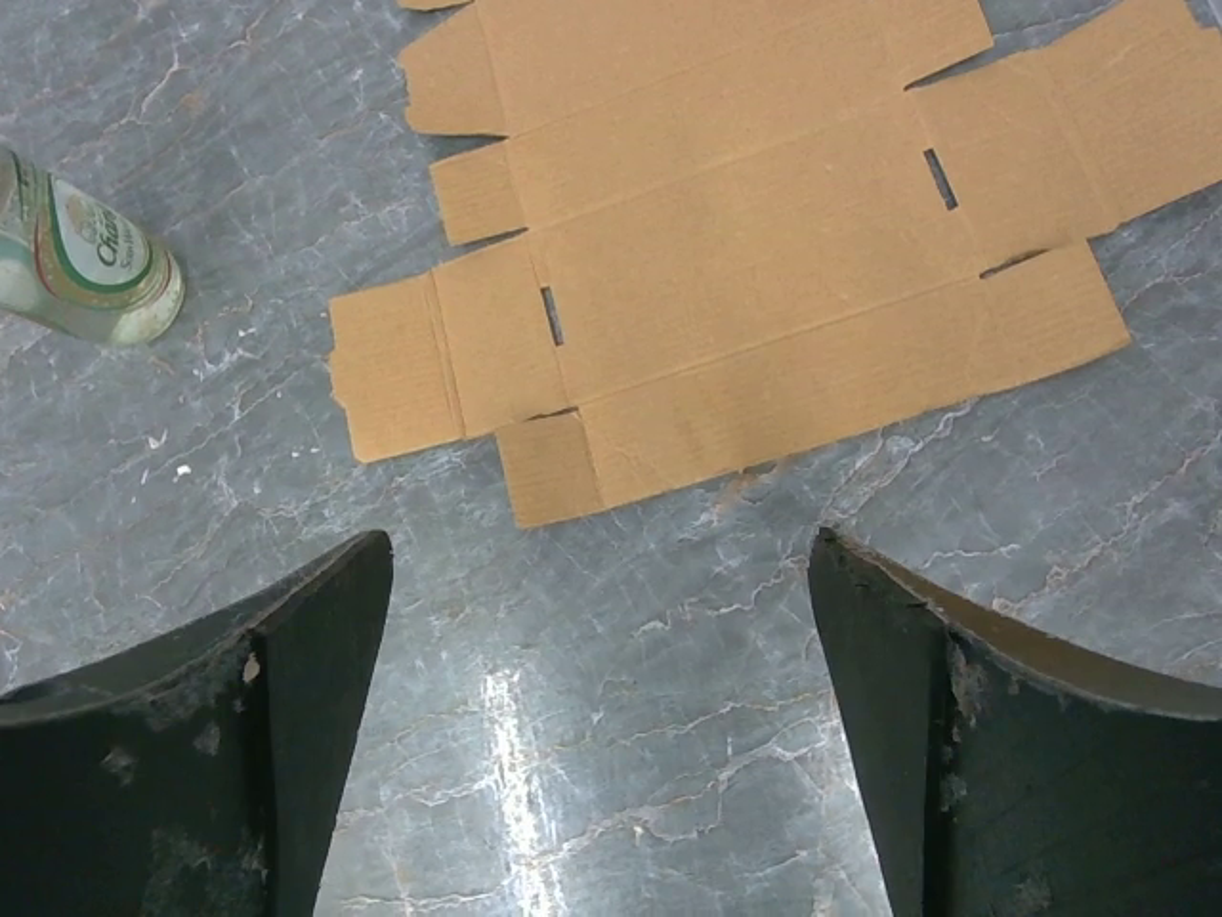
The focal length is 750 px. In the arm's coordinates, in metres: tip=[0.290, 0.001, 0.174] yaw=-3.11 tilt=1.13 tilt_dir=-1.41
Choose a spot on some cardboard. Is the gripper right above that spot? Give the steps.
Cardboard: at (745, 277)
Where the gripper would land: (698, 592)
Gap right in the picture ≈ 0.025 m
Gap up in the picture ≈ 0.133 m
Picture right, in the arm's axes = (cos(yaw), sin(yaw)) = (cos(-3.11), sin(-3.11)) = (-1.000, -0.032)
Picture up, in the arm's axes = (-sin(yaw), cos(yaw)) = (0.032, -1.000)
Move = gap right · picture right + gap up · picture up = 0.025 · (-1.000, -0.032) + 0.133 · (0.032, -1.000) = (-0.021, -0.134) m
New position = tip + move = (0.290, 0.001) + (-0.021, -0.134) = (0.269, -0.133) m
Length of the move = √((-0.021)² + (-0.134)²) = 0.136 m
Lined up (within 0.02 m)? 0.136 ≥ 0.02, so no
